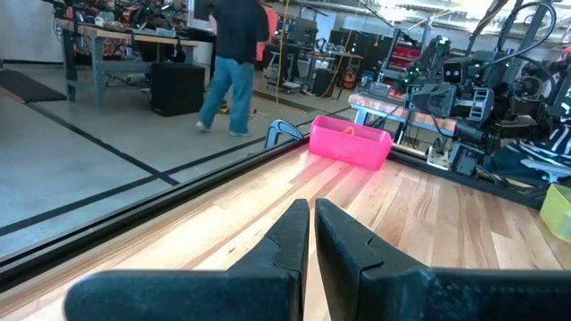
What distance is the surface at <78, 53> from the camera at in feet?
10.8 feet or so.
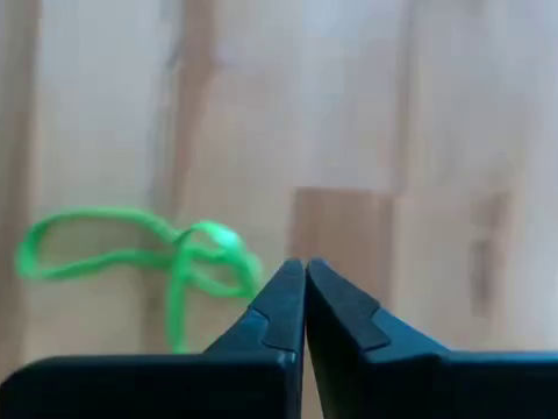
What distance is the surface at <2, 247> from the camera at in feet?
0.4 feet or so.
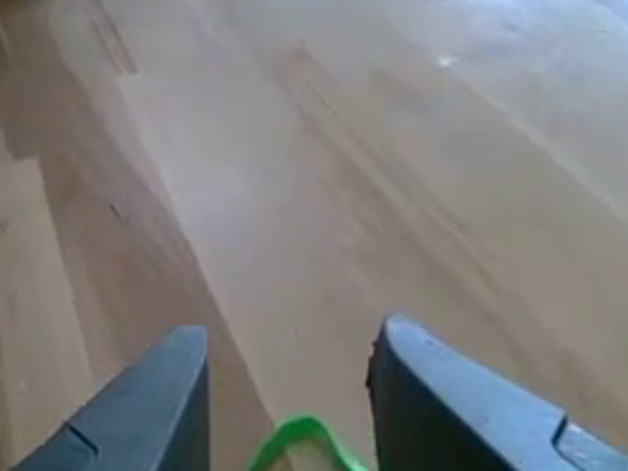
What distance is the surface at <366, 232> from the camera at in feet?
0.9 feet or so.
